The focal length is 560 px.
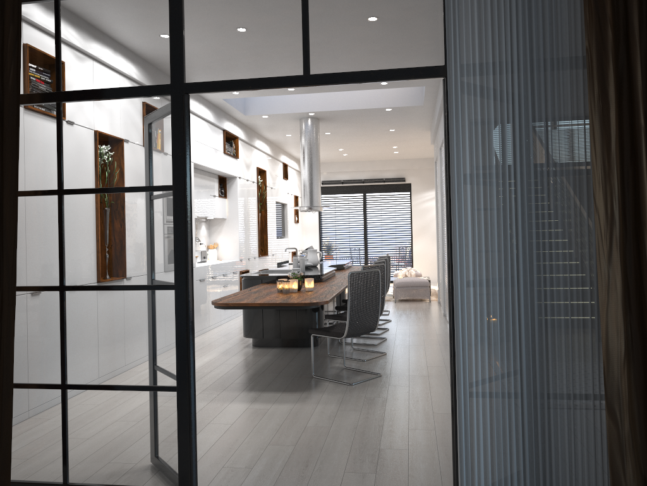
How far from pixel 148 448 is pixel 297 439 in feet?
3.69

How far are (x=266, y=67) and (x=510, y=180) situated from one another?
1323 millimetres

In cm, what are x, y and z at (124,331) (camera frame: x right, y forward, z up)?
(-104, 294, -54)

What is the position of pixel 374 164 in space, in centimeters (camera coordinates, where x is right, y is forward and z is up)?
(138, 1522, 174)

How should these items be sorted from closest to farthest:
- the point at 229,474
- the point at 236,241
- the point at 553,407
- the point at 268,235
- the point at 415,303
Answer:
the point at 553,407
the point at 229,474
the point at 236,241
the point at 415,303
the point at 268,235

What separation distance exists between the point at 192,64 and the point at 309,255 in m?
5.63

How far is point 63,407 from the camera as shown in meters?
2.98

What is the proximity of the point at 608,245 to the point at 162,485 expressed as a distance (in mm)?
2427

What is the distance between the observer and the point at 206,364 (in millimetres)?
5997

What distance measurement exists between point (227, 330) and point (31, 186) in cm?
538

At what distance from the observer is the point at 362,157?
1456 centimetres

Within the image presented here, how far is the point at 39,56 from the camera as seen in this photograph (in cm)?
303

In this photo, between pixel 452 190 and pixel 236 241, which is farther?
pixel 236 241

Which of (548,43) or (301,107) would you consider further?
(301,107)

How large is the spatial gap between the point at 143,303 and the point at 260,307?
1890mm

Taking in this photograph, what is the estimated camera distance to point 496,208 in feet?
7.93

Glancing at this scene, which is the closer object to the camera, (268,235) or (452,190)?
(452,190)

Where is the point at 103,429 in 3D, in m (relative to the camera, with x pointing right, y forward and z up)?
(-1.16, 2.95, -1.06)

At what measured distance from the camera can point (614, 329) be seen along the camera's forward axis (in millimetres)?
2171

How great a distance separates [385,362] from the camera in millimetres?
5861

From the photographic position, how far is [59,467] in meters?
2.99

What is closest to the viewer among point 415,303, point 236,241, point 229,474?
point 229,474

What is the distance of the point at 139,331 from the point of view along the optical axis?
9.59 feet
